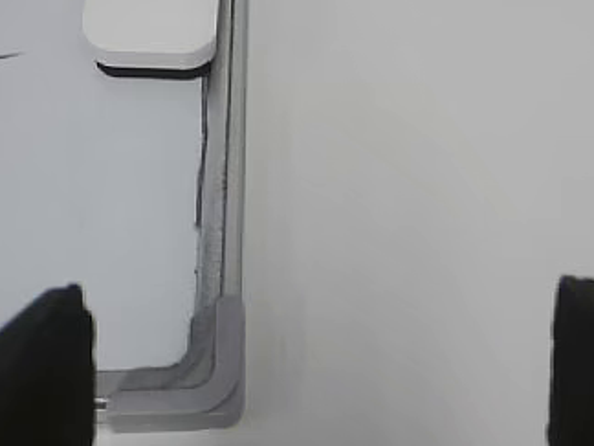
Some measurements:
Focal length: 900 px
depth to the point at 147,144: 41.6 centimeters.
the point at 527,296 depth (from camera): 39.6 centimeters.
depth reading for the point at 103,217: 39.5 centimeters.
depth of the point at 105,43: 41.7 centimeters.
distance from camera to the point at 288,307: 38.9 centimeters.
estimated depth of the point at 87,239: 38.9 centimeters.
